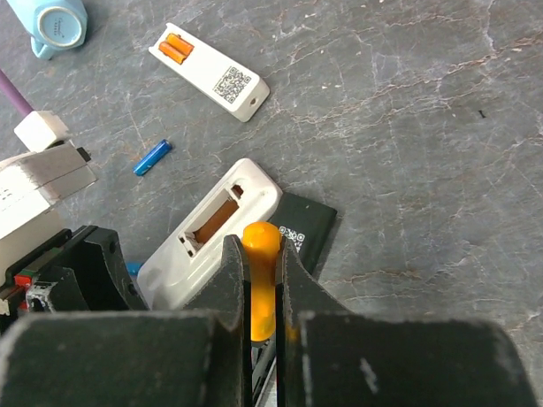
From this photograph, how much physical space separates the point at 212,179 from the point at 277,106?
0.078 meters

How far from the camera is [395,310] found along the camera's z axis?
194 mm

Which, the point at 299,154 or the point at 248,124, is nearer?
the point at 299,154

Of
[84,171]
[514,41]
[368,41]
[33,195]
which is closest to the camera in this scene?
[33,195]

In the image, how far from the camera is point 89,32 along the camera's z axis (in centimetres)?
44.9

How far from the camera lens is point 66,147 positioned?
16.9 cm

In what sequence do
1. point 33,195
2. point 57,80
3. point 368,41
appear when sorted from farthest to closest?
point 57,80 > point 368,41 > point 33,195

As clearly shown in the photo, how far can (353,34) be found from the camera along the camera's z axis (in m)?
0.260

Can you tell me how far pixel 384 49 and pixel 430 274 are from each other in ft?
0.516

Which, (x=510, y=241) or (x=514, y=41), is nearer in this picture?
(x=510, y=241)

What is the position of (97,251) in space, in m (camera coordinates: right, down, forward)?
(-0.103, 0.028, 0.203)

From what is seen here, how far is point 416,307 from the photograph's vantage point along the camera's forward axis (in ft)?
0.624

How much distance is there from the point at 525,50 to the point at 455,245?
12.3cm

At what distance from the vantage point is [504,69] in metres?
0.203

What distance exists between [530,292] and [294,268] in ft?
0.439

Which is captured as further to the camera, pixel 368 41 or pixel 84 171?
pixel 368 41

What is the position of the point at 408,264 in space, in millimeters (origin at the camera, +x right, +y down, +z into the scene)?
(78, 35, 198)

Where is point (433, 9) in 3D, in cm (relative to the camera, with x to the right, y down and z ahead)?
(11.1, -13.3, 23.5)

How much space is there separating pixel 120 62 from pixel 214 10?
131 mm

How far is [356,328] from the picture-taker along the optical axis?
0.108ft

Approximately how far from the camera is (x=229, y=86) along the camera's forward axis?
273mm

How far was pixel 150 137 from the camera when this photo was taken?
33.3 centimetres

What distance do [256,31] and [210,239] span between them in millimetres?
192
